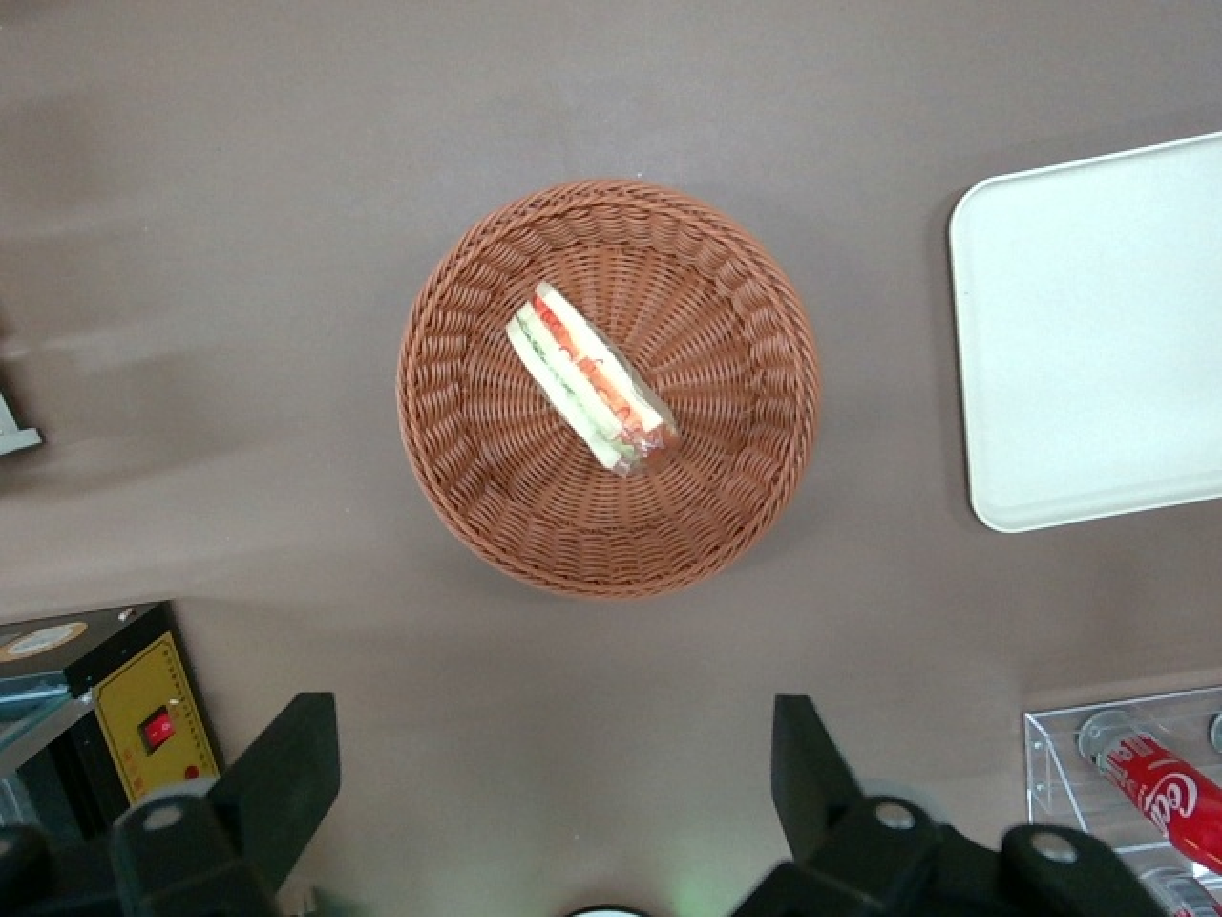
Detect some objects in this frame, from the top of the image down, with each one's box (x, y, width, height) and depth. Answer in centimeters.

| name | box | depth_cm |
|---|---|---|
| white tray | [951, 134, 271, 397] | 53.8 |
| brown wicker basket | [397, 180, 422, 418] | 53.7 |
| wrapped sandwich | [506, 283, 174, 193] | 44.7 |
| black yellow electric appliance | [0, 602, 221, 242] | 52.0 |
| red cola bottle | [1079, 711, 143, 162] | 51.4 |

